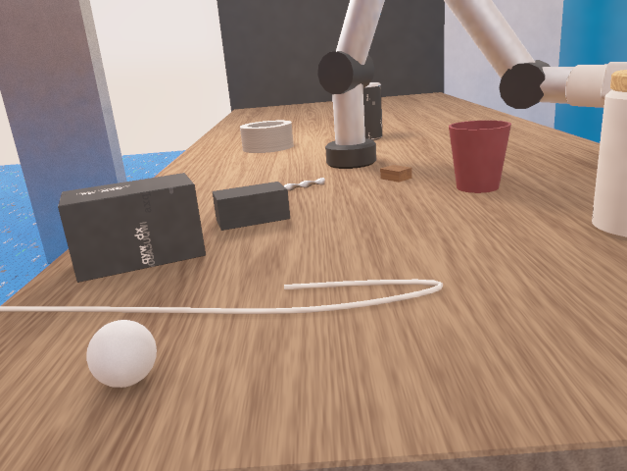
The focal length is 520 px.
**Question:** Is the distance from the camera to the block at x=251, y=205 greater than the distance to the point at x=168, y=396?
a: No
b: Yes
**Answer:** b

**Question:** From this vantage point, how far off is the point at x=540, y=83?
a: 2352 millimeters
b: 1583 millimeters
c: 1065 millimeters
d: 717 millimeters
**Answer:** d

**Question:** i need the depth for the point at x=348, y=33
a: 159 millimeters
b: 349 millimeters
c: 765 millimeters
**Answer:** c

